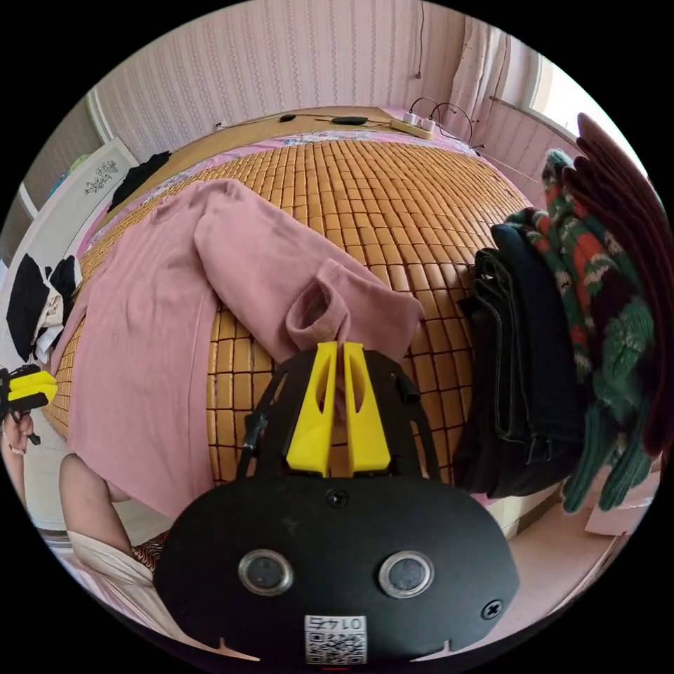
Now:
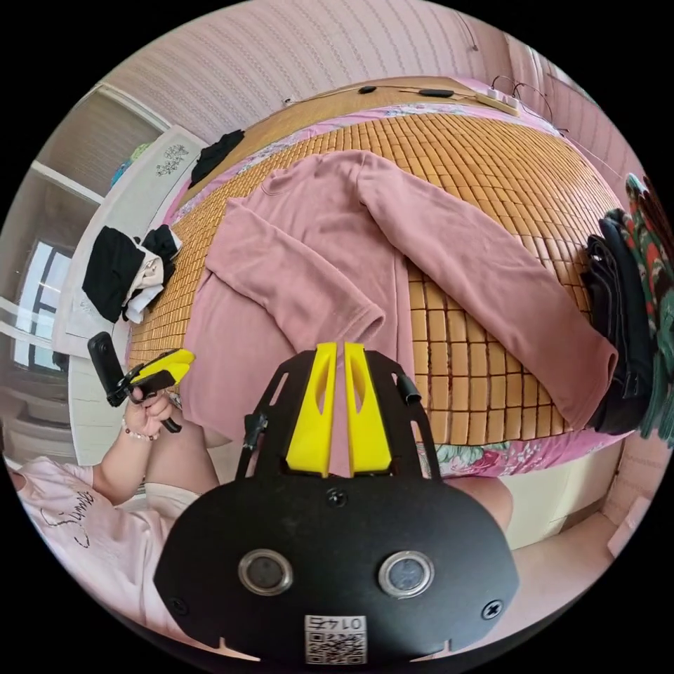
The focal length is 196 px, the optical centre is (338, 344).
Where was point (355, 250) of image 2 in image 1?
[183, 293]
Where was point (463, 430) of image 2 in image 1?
hidden
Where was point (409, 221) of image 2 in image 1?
[233, 256]
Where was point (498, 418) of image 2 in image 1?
hidden
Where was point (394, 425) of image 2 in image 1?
on the gripper
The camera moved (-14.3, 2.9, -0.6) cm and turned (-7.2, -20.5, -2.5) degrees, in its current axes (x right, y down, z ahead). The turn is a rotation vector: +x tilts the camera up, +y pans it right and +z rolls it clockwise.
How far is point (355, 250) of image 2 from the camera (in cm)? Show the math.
In image 1: (183, 293)
Lens distortion: too large to triangulate
Depth by eye ≈ 26.4 cm
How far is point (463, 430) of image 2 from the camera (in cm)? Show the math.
In image 1: hidden, so can't triangulate
Depth by eye ≈ 18.4 cm
